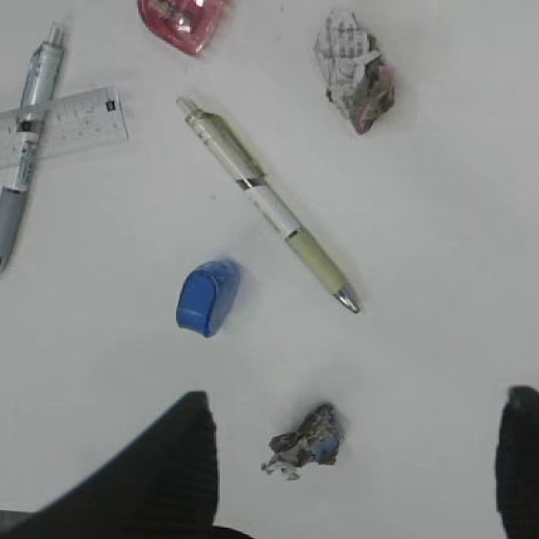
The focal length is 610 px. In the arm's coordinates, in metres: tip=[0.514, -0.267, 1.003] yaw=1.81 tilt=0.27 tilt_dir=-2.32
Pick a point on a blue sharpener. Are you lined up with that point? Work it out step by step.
Blue sharpener: at (210, 289)
Spot straight below the gripper: (404, 245)
Error right in the picture ~ -0.096 m
Error up in the picture ~ -0.019 m
Picture right, in the arm's axes = (cos(yaw), sin(yaw)) = (cos(1.81), sin(1.81)) = (-0.237, 0.972)
Picture up, in the arm's axes = (-sin(yaw), cos(yaw)) = (-0.972, -0.237)
Move = error right * picture right + error up * picture up = -0.096 * (-0.237, 0.972) + (-0.019) * (-0.972, -0.237) = (0.041, -0.089) m
New position = tip + move = (0.514, -0.267) + (0.041, -0.089) = (0.555, -0.356) m
Length of the move = sqrt(0.041**2 + (-0.089)**2) = 0.098 m
Lined up (within 0.02 m)? 0.098 >= 0.02, so no
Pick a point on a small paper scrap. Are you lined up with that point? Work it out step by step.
Small paper scrap: at (361, 84)
Spot straight below the gripper: (404, 245)
Error right in the picture ~ -0.022 m
Error up in the picture ~ 0.082 m
Picture right, in the arm's axes = (cos(yaw), sin(yaw)) = (cos(1.81), sin(1.81)) = (-0.237, 0.972)
Picture up, in the arm's axes = (-sin(yaw), cos(yaw)) = (-0.972, -0.237)
Move = error right * picture right + error up * picture up = -0.022 * (-0.237, 0.972) + 0.082 * (-0.972, -0.237) = (-0.074, -0.041) m
New position = tip + move = (0.514, -0.267) + (-0.074, -0.041) = (0.440, -0.308) m
Length of the move = sqrt((-0.074)**2 + (-0.041)**2) = 0.085 m
Lined up (within 0.02 m)? 0.085 >= 0.02, so no
